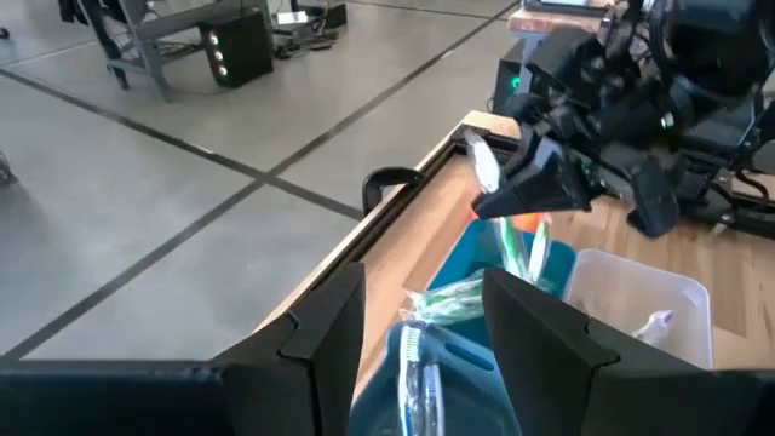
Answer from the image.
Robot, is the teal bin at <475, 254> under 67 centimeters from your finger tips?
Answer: Yes.
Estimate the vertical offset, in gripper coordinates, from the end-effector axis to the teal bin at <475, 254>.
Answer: Down by 16.1 centimeters.
